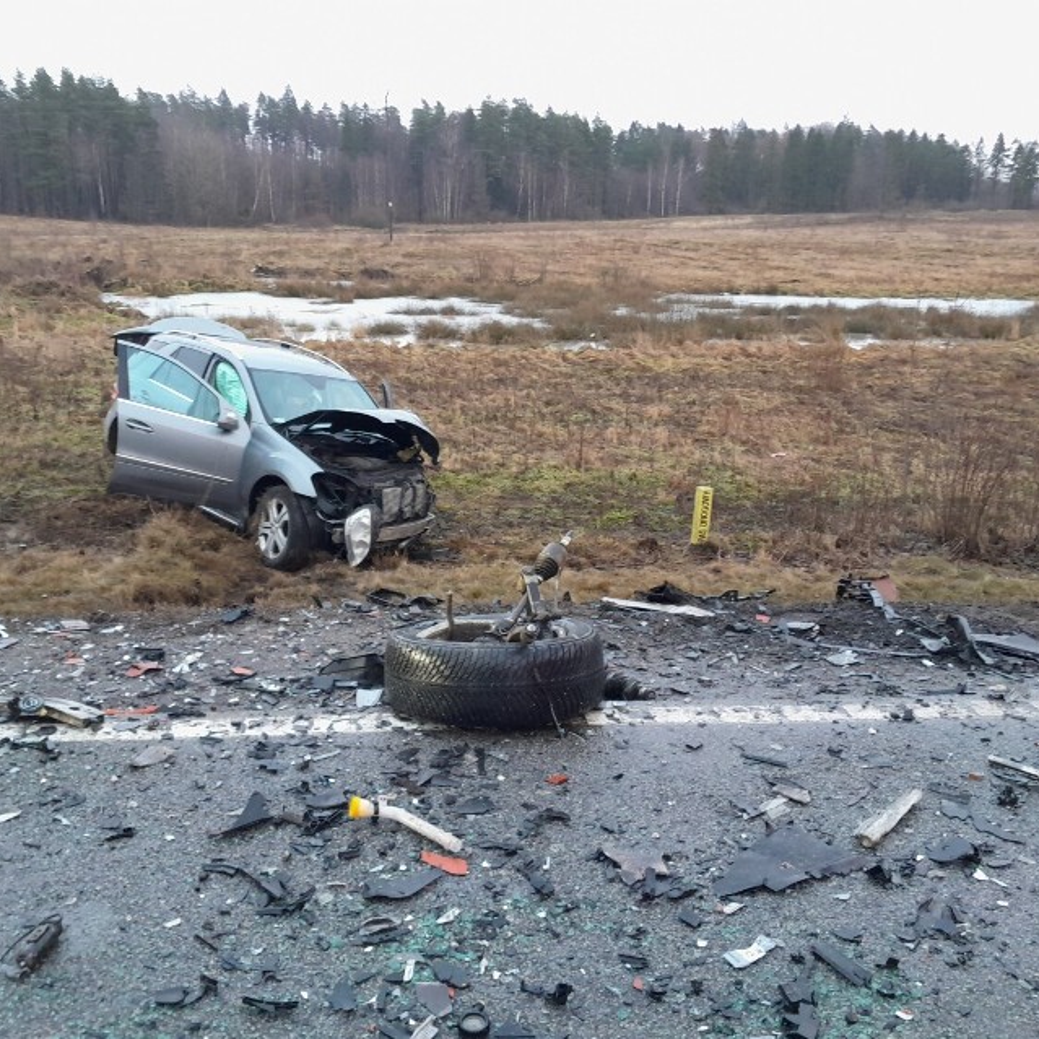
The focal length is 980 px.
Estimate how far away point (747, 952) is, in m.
3.20
